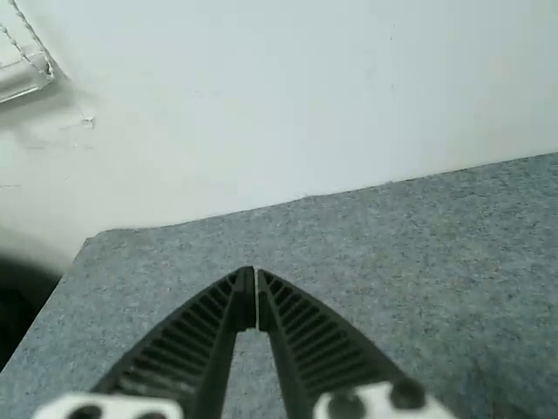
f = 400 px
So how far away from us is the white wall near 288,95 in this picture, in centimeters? approx. 42.3 centimeters
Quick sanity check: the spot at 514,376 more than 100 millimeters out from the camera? yes
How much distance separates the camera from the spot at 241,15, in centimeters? approx. 36.6 centimeters
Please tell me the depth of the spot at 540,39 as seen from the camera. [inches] approx. 15.2 inches
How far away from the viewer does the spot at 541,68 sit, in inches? approx. 16.0 inches
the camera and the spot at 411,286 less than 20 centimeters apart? no
